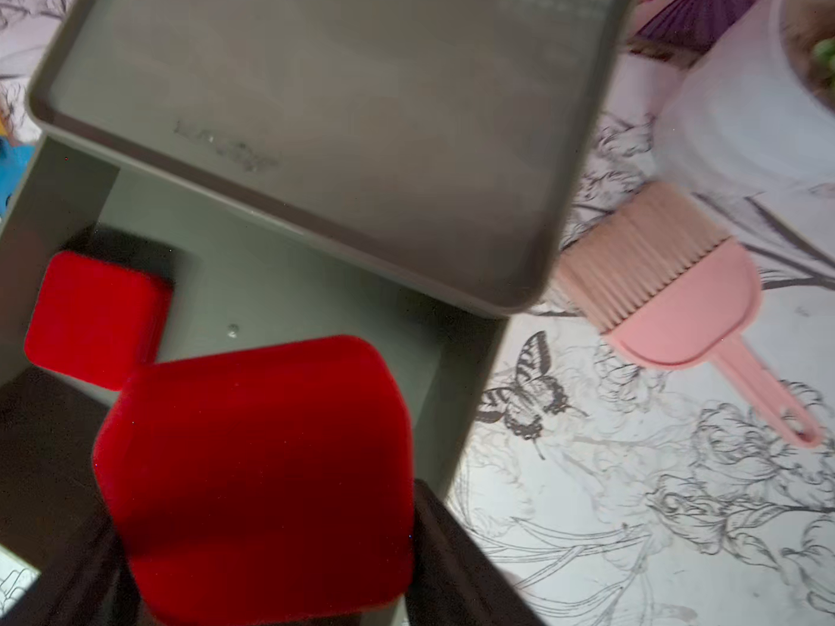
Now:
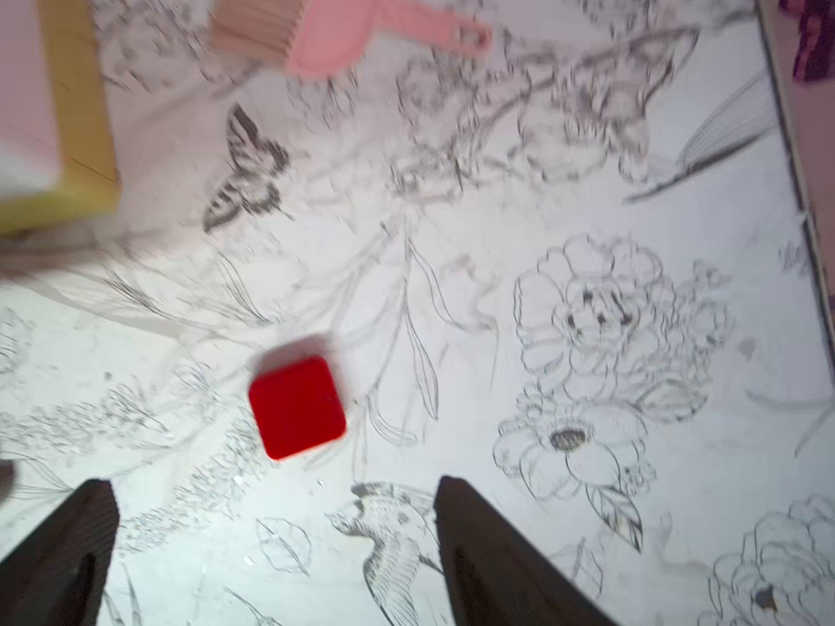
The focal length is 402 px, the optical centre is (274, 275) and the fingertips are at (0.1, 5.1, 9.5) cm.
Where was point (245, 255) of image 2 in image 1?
[484, 459]
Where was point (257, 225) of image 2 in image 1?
[508, 442]
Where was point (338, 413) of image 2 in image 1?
out of view
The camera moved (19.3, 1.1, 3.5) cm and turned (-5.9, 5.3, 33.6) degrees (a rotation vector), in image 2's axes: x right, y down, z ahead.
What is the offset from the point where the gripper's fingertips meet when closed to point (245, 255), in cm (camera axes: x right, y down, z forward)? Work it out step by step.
Match in image 1: (484, 459)
Lens distortion: small
With the camera's turn undone = (484, 459) rotated by (5.9, -5.3, -33.6) degrees = (486, 282)
Disparity in x = 486 - 245 = 241 px
Pixels from centre = 486 - 274 = 212 px
Depth = (focal length * move right - pixels from centre * move ahead) / disparity = (402 * 19.3 - 212 * 3.5) / 241 = (7758.6 - 742) / 241 = 7016.6 / 241 = 29.1 cm
Right of the camera = (x - centre x) * depth / focal length = (245 - 274) * 29.1 / 402 = -2.1 cm
Down from the camera = (y - centre y) * depth / focal length = (255 - 275) * 29.1 / 402 = -1.4 cm
From the fingertips = (right, down, depth) - fingertips = (-2.1, -1.4, 29.1) - (0.1, 5.1, 9.5) = (-2.2, -6.5, 19.6) cm
If I closed now, would that point be between the fingertips? no
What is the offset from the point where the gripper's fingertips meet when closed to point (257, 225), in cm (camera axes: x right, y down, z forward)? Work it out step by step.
Match in image 1: (508, 442)
Lens distortion: small
With the camera's turn undone = (508, 442) rotated by (5.9, -5.3, -33.6) degrees = (496, 256)
Disparity in x = 496 - 257 = 239 px
Pixels from centre = 496 - 274 = 222 px
Depth = (focal length * move right - pixels from centre * move ahead) / disparity = (402 * 19.3 - 222 * 3.5) / 239 = (7758.6 - 777) / 239 = 6981.6 / 239 = 29.2 cm
Right of the camera ~ -1.2 cm
Down from the camera ~ -3.4 cm
From the fingertips = (right, down, depth) - fingertips = (-1.2, -3.4, 29.2) - (0.1, 5.1, 9.5) = (-1.3, -8.5, 19.7) cm
If I closed now, would that point be between the fingertips? no
